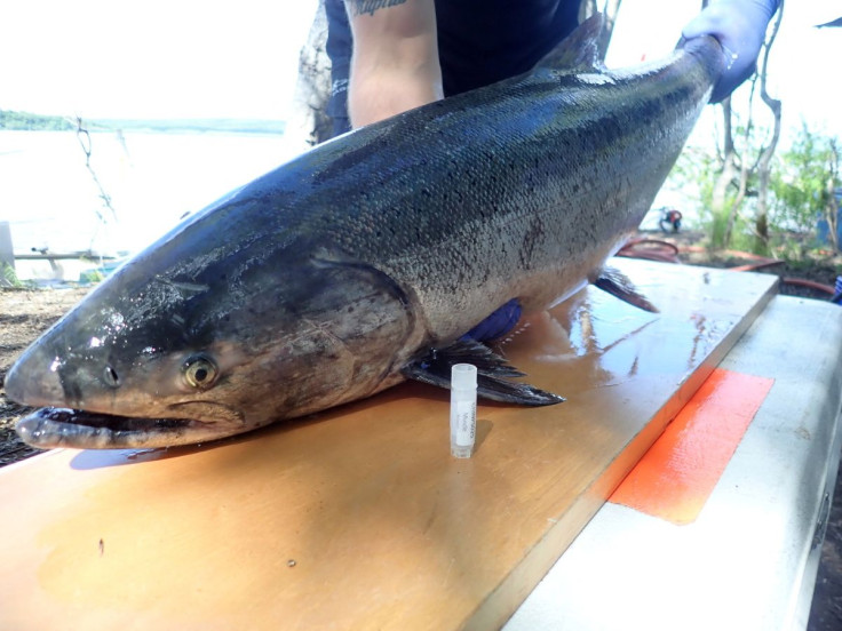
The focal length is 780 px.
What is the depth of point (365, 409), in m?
0.45
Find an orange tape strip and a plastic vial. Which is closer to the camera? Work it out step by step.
Orange tape strip: pixel (694, 448), depth ≈ 44.5 cm
Plastic vial: pixel (463, 409), depth ≈ 39.5 cm
Compare the depths: 39.5 < 44.5
Answer: plastic vial
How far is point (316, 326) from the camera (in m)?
0.41
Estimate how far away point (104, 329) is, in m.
0.37
